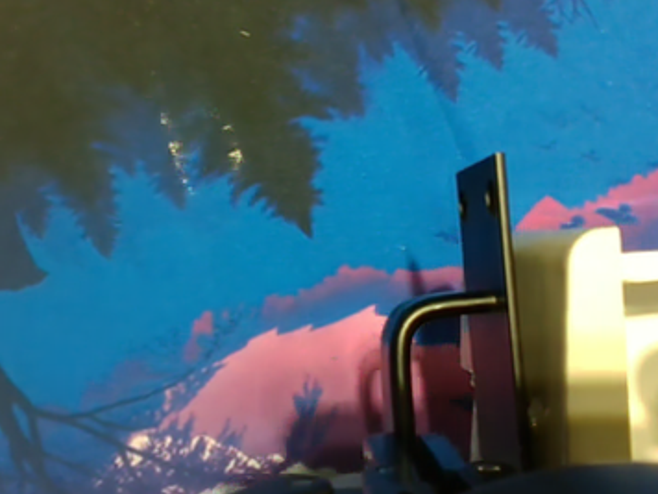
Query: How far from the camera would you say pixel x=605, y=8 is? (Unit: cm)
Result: roughly 38.7 centimeters
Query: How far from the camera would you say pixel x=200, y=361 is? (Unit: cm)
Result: roughly 36.6 centimeters
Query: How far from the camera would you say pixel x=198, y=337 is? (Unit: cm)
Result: roughly 36.6 centimeters
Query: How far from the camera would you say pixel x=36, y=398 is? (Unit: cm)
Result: roughly 35.9 centimeters
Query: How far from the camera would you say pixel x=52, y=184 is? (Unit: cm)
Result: roughly 36.1 centimeters
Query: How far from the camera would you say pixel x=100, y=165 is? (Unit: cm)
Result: roughly 36.4 centimeters
